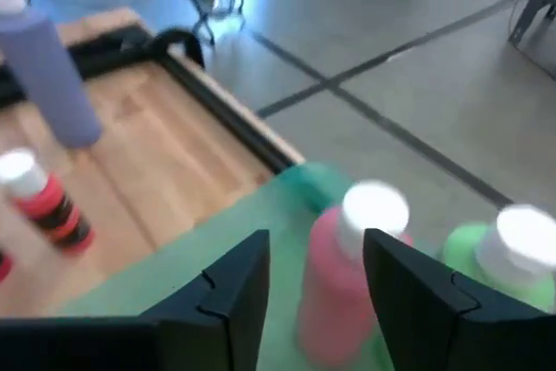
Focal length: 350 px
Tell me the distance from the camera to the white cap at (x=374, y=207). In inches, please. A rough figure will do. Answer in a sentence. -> The white cap at (x=374, y=207) has a depth from the camera of 5 inches.
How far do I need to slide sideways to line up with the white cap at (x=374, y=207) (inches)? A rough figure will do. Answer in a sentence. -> The lateral move that lines the hand up with the white cap at (x=374, y=207) is 1 inch right.
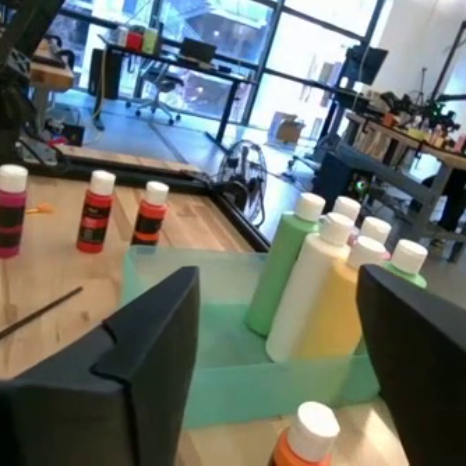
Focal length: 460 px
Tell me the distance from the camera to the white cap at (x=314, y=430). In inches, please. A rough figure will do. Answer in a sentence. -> The white cap at (x=314, y=430) has a depth from the camera of 10 inches.
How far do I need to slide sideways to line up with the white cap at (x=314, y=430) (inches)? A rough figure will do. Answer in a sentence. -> The lateral move that lines the hand up with the white cap at (x=314, y=430) is 1 inch right.
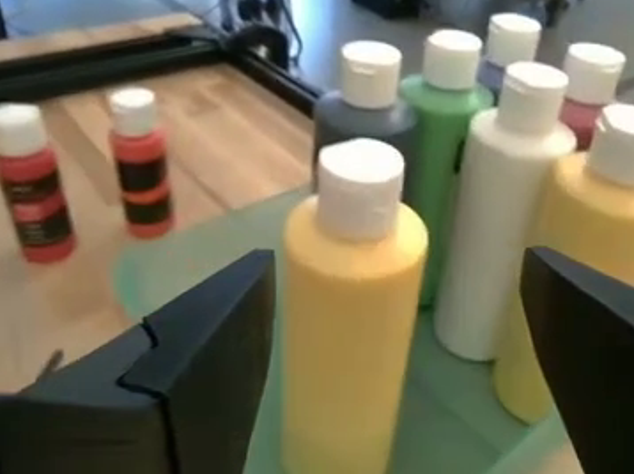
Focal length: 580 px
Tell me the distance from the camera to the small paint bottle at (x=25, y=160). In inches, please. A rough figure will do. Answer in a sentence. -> The small paint bottle at (x=25, y=160) has a depth from the camera of 13 inches.
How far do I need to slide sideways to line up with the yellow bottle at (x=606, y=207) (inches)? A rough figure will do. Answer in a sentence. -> The lateral move that lines the hand up with the yellow bottle at (x=606, y=207) is 3 inches right.
